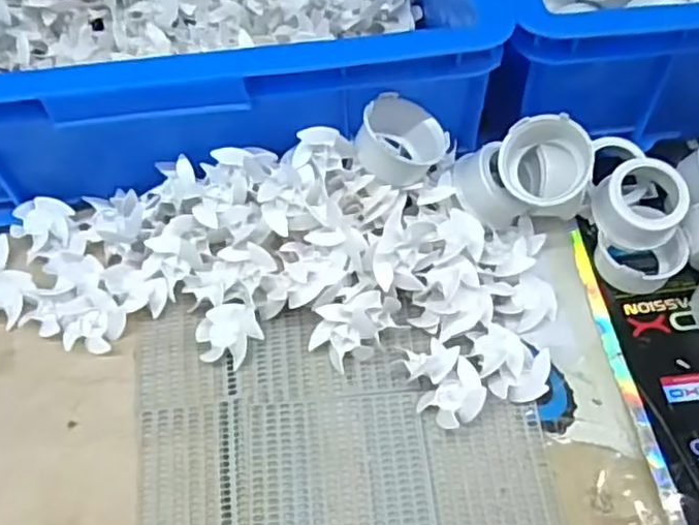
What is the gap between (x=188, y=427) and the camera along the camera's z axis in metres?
0.40

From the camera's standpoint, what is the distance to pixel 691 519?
13.77 inches

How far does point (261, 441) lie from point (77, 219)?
0.20m

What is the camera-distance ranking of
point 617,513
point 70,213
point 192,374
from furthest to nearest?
point 70,213, point 192,374, point 617,513

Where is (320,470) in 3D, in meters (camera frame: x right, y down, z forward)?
(-0.016, 0.114, 0.377)

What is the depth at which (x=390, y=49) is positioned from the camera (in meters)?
0.40

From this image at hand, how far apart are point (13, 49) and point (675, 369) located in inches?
19.87

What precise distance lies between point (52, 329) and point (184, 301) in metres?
0.08

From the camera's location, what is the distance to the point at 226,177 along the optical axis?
434mm

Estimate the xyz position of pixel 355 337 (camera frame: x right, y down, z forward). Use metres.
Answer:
(0.004, 0.044, 0.405)

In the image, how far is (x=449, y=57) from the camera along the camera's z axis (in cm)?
39.4

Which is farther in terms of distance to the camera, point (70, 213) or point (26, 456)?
point (70, 213)

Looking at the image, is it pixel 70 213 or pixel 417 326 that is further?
pixel 70 213

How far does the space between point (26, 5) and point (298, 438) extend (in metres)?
0.38

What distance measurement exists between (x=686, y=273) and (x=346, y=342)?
22.2 cm

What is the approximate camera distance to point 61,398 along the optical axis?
0.41 metres

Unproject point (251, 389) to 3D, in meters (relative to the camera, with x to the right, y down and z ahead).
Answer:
(-0.057, 0.074, 0.404)

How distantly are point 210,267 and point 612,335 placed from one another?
9.87 inches

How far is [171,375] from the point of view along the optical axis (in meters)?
0.41

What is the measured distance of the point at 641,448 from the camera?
0.37 meters

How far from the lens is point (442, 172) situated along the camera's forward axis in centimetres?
44.5

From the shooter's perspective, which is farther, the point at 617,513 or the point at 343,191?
the point at 343,191

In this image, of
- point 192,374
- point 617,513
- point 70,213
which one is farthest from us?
point 70,213
